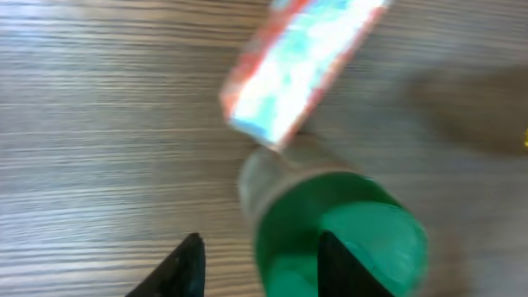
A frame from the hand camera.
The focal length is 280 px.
how far away is the packet seen at (301, 62) from the camera in this shot
107 mm

What's the range from the camera to point (283, 101)?
111 mm

Give me the range from the camera to point (208, 281).
200 mm

Which has more distance from the camera: point (24, 179) or point (452, 182)?
Point (452, 182)

As seen in the photo, which lies farther from the camera: point (55, 233) or point (5, 103)?
Point (55, 233)

please estimate depth for point (84, 111)
147 mm

How far are point (84, 111) and point (452, 182) from each other?
251 mm

